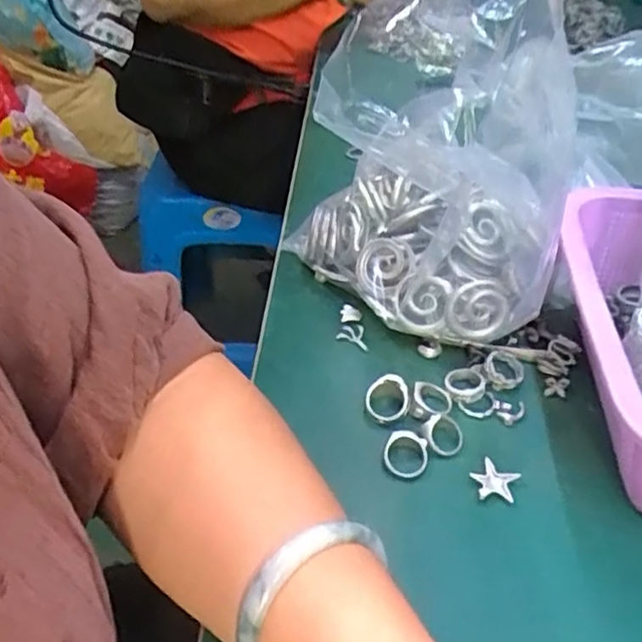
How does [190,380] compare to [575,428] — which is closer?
[190,380]

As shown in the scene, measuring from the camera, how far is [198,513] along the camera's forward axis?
0.268 m

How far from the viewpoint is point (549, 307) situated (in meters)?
0.463

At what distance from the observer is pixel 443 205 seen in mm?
408

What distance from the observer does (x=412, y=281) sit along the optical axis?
408 millimetres

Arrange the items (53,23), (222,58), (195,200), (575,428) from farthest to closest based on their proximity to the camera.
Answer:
1. (53,23)
2. (195,200)
3. (222,58)
4. (575,428)

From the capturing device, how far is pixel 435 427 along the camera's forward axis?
36.5 cm

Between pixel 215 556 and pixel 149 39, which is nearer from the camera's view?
pixel 215 556

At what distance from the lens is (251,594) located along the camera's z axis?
234 mm

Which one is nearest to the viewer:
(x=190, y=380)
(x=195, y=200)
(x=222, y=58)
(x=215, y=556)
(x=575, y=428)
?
(x=215, y=556)

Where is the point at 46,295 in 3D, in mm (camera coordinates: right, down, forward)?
(-102, -10, 245)

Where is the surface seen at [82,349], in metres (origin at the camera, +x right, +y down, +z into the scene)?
(-0.095, 0.011, 0.264)

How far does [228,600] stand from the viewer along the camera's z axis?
0.260m

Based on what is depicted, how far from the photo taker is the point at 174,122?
908 millimetres

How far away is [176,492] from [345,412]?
13.2cm

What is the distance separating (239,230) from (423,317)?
67.7cm

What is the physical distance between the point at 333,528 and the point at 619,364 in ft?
0.486

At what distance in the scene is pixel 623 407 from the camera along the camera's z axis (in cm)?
28.4

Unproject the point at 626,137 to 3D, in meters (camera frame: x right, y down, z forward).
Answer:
(0.246, -0.148, 0.532)

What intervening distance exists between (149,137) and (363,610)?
5.285ft

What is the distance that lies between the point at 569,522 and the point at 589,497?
0.019 m

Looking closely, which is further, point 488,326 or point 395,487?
point 488,326

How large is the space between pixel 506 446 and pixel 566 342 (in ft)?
0.281
